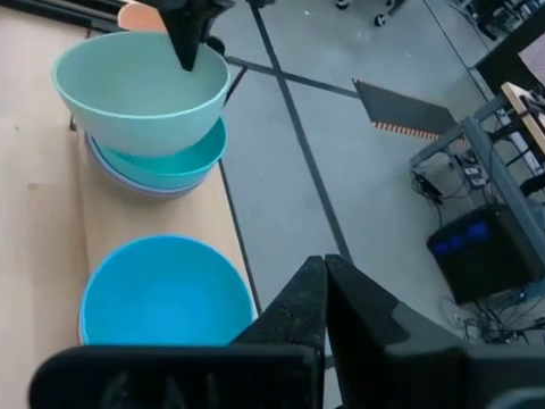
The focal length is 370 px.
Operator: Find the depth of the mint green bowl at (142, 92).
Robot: It's 40.5 cm away.
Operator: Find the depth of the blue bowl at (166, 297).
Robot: It's 41.1 cm away.
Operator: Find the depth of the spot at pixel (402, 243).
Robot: It's 221.0 cm away.
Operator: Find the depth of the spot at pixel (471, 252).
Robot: It's 212.1 cm away.
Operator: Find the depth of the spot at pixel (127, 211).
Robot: It's 47.1 cm away.
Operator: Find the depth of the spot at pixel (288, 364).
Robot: It's 3.5 cm away.
